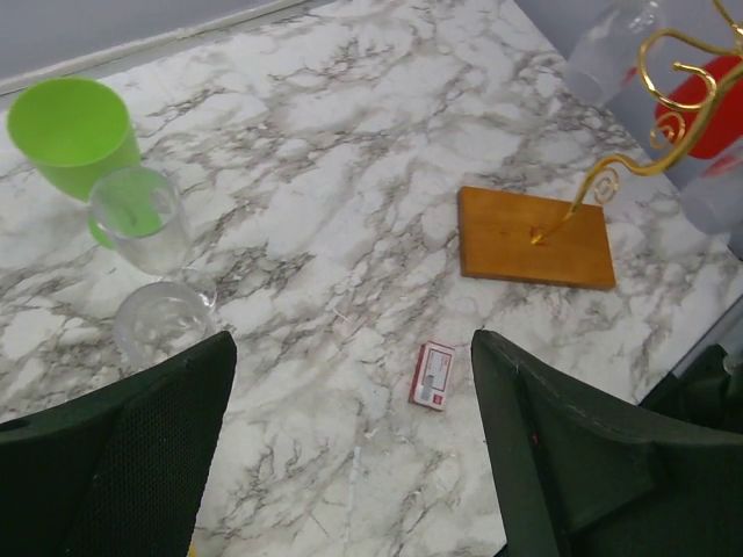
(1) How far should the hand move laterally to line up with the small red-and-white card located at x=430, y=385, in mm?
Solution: 68 millimetres right
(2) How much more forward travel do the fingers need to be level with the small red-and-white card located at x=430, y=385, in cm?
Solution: approximately 15.2 centimetres
